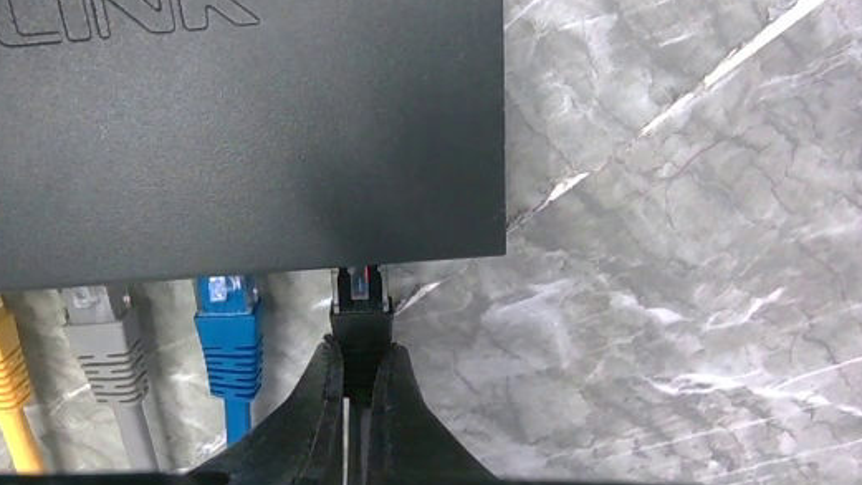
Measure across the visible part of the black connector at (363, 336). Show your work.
Physical span ≈ 1.2 cm
Endpoints: (335, 336), (391, 336)
Apparent span = 391 − 335 = 56 px
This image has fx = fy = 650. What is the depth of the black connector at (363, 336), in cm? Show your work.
Depth = focal length × physical span / apparent span = 650 × 1.2 / 56 = 13.9 cm
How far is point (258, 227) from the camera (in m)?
0.120
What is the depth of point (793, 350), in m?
0.159
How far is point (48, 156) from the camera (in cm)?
11.5
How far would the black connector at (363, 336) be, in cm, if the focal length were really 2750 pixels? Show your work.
Depth = focal length × physical span / apparent span = 2750 × 1.2 / 56 = 58.9 cm
